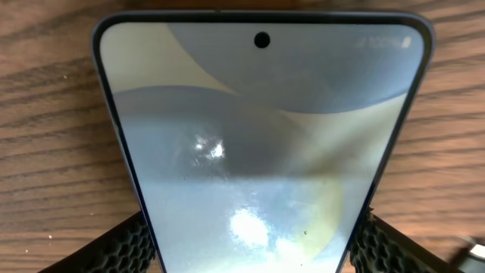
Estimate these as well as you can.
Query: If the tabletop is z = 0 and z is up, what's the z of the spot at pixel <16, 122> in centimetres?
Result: around 0.0 cm
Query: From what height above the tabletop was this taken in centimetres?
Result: around 7.0 cm
